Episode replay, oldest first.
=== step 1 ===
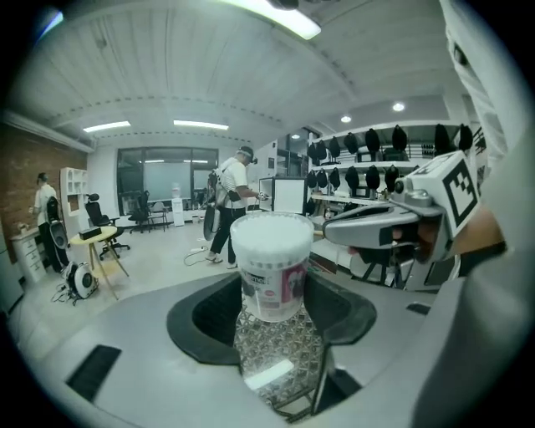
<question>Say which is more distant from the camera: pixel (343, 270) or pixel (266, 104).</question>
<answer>pixel (266, 104)</answer>
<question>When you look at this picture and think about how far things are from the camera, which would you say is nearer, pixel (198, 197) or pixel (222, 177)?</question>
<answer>pixel (222, 177)</answer>
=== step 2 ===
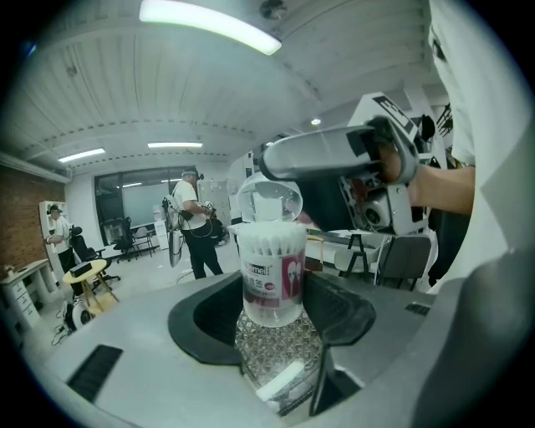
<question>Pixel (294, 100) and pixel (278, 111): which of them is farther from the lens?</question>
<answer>pixel (278, 111)</answer>
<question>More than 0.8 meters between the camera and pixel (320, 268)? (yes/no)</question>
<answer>yes</answer>
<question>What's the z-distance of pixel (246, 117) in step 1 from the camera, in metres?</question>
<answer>2.48</answer>
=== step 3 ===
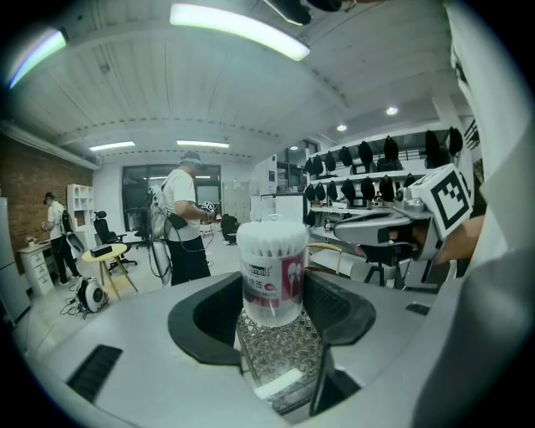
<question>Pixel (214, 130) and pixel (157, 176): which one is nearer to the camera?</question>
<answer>pixel (214, 130)</answer>
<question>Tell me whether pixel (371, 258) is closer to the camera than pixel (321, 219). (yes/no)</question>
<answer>yes</answer>
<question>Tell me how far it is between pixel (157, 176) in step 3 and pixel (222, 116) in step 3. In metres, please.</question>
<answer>3.27</answer>
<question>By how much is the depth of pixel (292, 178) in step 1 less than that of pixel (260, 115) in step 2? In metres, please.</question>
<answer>0.86</answer>
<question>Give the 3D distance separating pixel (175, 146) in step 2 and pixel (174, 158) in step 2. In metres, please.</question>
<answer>0.75</answer>
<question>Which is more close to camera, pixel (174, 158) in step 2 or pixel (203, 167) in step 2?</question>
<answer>pixel (174, 158) in step 2</answer>
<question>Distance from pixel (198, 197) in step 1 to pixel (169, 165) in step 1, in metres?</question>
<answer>1.51</answer>
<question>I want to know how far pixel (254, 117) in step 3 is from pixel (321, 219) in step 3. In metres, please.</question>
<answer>2.42</answer>
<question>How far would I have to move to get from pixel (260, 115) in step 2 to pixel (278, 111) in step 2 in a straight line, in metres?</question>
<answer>0.39</answer>
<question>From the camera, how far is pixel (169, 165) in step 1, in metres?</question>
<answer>3.46</answer>
